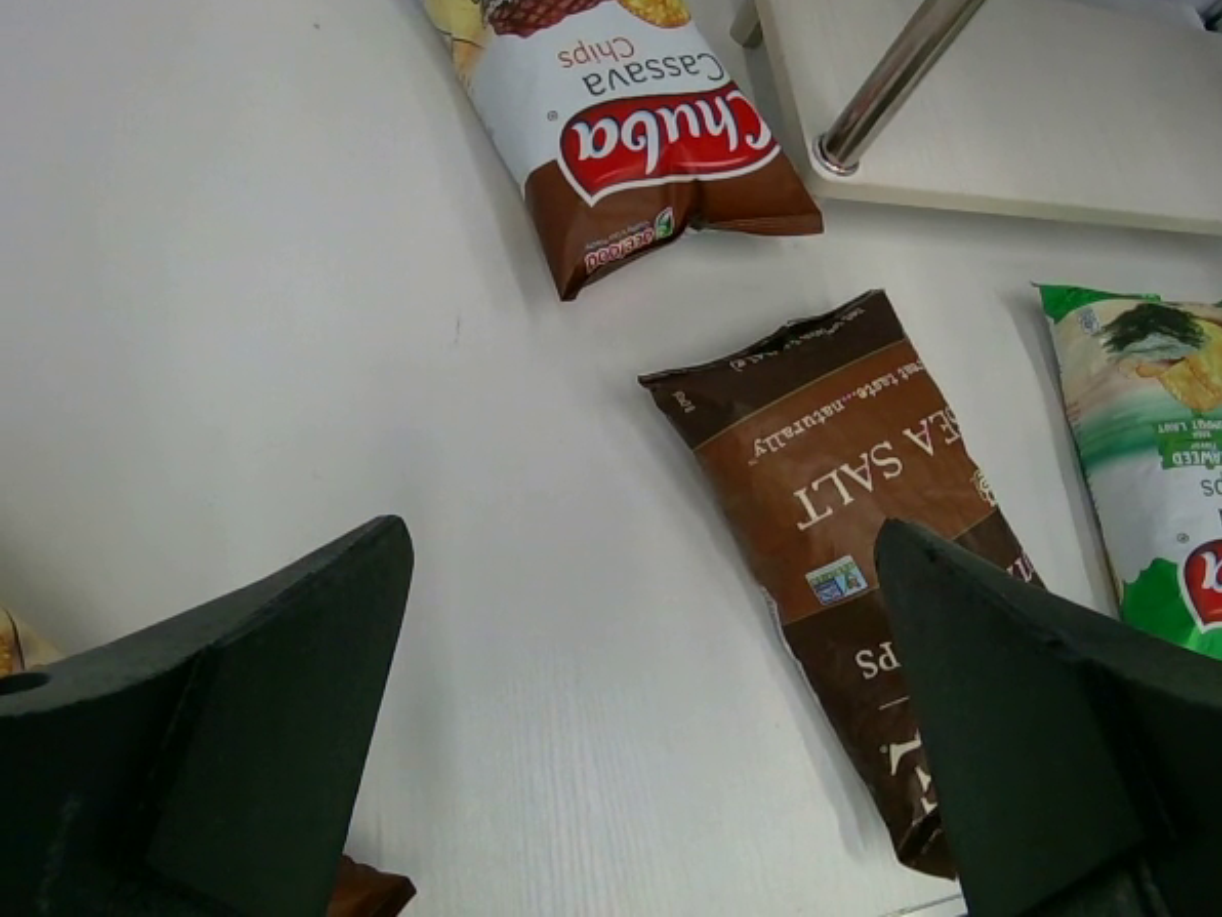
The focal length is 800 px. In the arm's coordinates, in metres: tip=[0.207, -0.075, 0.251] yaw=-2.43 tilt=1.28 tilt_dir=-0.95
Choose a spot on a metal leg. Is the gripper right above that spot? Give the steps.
Metal leg: at (913, 46)
Spot straight below the gripper: (485, 672)
Offset right in the image: about 0.160 m
Offset up in the image: about 0.288 m
Image right, in the arm's axes = (cos(yaw), sin(yaw)) = (cos(-2.43), sin(-2.43)) = (-0.757, -0.653)
Image up, in the arm's axes = (-sin(yaw), cos(yaw)) = (0.653, -0.757)
Move = offset right * image right + offset up * image up = 0.160 * (-0.757, -0.653) + 0.288 * (0.653, -0.757) = (0.067, -0.322) m
Target = tip + move = (0.207, -0.075) + (0.067, -0.322) = (0.274, -0.397) m
Length of the move = sqrt(0.067^2 + (-0.322)^2) = 0.329 m
Lined up (within 0.02 m)? 0.329 >= 0.02, so no
